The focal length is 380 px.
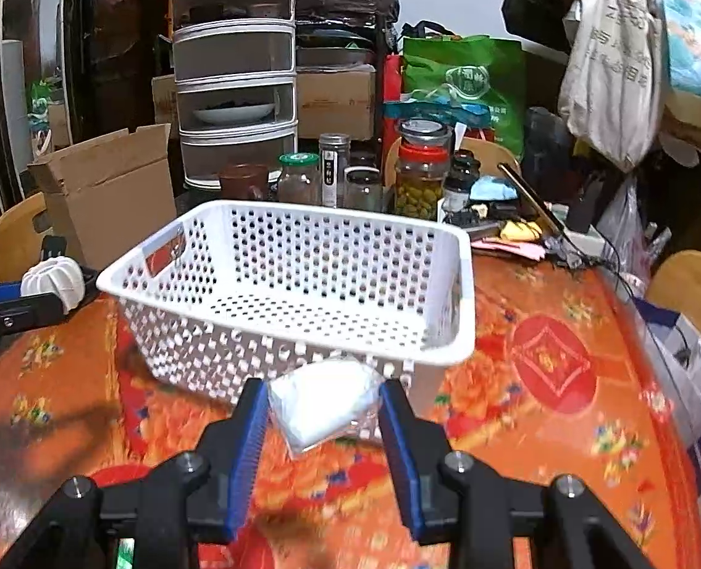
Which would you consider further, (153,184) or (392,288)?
(153,184)

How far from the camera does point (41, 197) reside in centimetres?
52.3

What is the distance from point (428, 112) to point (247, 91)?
23.55 inches

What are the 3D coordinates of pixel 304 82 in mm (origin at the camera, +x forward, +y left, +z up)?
(886, 111, 527)

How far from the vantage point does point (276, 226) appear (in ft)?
1.281

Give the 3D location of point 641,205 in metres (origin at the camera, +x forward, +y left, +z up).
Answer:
(0.689, -0.690, 0.186)

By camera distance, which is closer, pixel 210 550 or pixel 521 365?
pixel 210 550

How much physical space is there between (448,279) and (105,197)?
1.533ft

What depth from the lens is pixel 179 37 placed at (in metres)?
0.489

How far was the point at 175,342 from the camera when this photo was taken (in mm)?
250

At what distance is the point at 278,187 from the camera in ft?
1.652

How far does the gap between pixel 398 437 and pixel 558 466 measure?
0.817ft

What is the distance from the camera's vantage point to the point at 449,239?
34.2 centimetres

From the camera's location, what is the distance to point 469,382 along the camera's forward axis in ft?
1.084

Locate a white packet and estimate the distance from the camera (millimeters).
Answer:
(323, 403), 116 millimeters

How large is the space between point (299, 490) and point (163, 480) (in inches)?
7.84

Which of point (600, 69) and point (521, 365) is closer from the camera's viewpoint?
point (521, 365)

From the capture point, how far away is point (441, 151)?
22.40 inches
